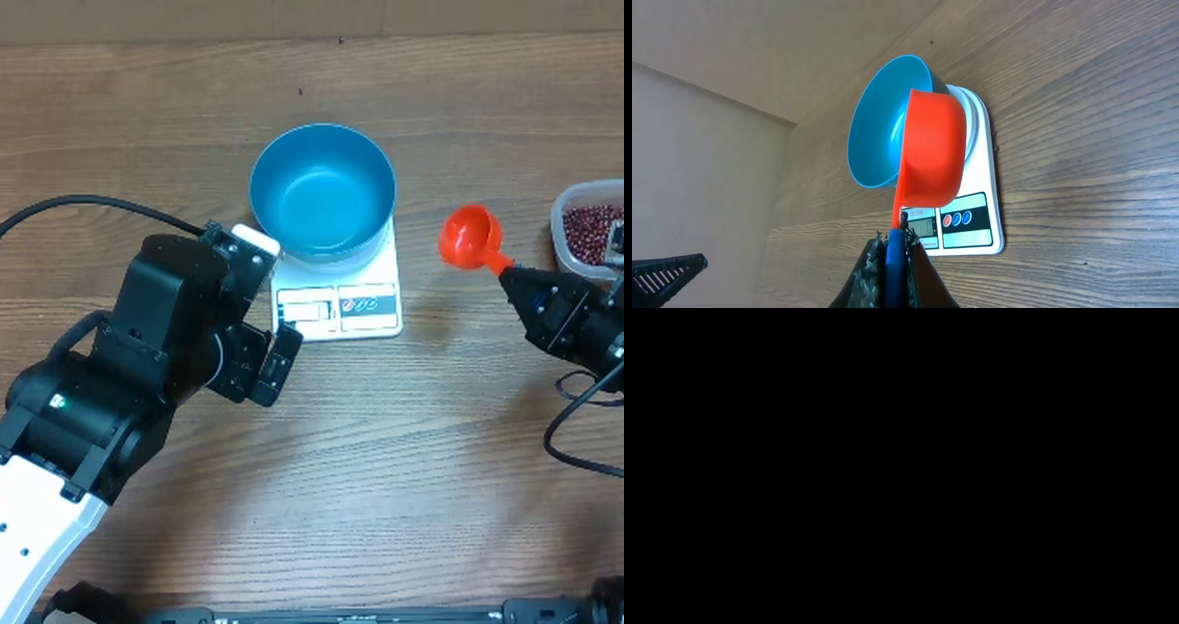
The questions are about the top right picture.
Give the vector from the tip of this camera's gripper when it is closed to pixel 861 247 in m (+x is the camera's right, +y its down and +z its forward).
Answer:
(-0.070, 0.128, 0.382)

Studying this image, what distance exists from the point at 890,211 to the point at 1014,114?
23.6 cm

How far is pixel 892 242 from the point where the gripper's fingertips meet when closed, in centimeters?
1.3

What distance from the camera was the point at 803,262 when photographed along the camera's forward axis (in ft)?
2.101

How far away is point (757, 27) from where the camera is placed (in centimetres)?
57.9

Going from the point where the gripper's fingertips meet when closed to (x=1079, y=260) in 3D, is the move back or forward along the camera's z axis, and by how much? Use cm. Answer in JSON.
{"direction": "forward", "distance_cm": 13.6}

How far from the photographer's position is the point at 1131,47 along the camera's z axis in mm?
245

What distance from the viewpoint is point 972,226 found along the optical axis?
0.981 feet

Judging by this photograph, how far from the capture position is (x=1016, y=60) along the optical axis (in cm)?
33.7

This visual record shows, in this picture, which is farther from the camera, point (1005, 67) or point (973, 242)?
point (1005, 67)

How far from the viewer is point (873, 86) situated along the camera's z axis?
0.388 metres

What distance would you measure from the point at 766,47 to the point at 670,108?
0.395 metres

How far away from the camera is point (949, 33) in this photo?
1.505ft

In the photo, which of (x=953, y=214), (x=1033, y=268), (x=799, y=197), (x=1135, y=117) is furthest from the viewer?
(x=799, y=197)

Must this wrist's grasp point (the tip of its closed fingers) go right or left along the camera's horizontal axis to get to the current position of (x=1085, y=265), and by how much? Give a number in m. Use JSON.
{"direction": "right", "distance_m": 0.150}

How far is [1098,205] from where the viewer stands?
23.1 cm

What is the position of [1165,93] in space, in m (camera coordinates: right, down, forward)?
(0.207, -0.046, 0.217)

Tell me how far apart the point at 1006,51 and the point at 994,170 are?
0.531 ft

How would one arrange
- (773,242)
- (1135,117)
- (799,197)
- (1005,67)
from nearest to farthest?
1. (1135,117)
2. (1005,67)
3. (799,197)
4. (773,242)

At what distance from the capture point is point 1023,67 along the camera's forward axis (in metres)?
0.327

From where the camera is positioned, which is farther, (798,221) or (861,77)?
(798,221)

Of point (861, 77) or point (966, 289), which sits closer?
point (966, 289)

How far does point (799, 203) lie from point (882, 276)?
0.761 m

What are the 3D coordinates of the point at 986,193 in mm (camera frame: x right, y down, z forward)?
(88, 43, 293)

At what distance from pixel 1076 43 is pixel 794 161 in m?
0.847

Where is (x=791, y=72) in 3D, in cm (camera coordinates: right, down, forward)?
(-28.8, -20.4, 71.3)

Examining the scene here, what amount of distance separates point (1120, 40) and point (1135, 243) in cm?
18.0
